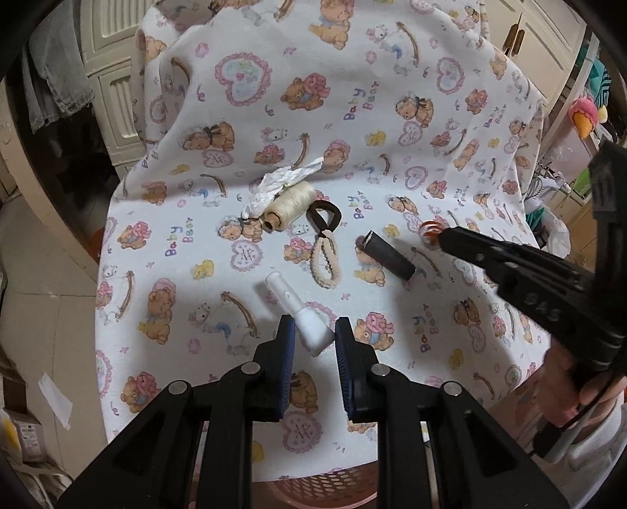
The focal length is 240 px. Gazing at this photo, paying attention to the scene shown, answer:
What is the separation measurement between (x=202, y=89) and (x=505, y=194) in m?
0.428

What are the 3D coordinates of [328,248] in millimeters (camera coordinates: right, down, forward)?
(13, -10, 191)

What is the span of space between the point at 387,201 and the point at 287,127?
0.135m

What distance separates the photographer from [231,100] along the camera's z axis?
117 millimetres

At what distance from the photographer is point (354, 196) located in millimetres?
236

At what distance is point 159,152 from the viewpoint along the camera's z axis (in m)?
0.132

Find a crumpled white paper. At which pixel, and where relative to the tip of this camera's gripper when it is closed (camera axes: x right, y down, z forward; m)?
(274, 183), offset (-0.030, -0.097, 0.053)

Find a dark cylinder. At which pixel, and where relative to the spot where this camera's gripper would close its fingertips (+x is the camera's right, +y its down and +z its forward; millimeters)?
[387,255], offset (62, -40, 59)

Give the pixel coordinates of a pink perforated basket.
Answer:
(321,486)

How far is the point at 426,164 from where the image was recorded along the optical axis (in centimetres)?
23.0

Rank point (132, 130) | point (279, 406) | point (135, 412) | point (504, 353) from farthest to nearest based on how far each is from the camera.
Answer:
point (132, 130), point (504, 353), point (135, 412), point (279, 406)

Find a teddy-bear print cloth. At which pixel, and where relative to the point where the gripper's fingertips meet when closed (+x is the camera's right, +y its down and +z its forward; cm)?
(352, 117), offset (3.2, -14.8, 3.2)

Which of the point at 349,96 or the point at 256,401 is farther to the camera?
the point at 349,96

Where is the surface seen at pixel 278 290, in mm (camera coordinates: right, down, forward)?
(-20, 17, 138)

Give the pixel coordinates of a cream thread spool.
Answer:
(288,206)

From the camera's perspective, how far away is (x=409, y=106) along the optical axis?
16.0 cm

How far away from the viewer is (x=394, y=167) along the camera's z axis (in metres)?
0.231

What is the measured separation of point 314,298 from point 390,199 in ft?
0.477

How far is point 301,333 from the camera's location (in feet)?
0.421

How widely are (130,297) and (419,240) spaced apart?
259mm

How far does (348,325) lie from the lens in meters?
0.113

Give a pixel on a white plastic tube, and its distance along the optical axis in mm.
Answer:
(297,313), 130 mm

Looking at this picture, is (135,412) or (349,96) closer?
(135,412)
